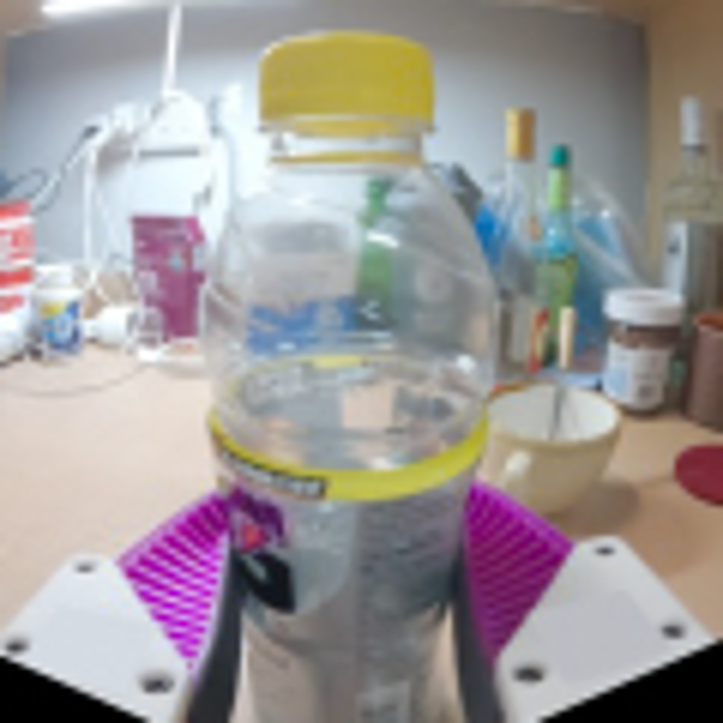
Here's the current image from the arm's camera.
Operator: Find a yellow screw cap and give the pixel. If something is missing from the image, reply "absent".
Robot: (346, 81)
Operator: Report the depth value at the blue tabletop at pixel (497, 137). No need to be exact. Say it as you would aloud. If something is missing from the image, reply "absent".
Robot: absent
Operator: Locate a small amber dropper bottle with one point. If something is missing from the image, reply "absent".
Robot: absent
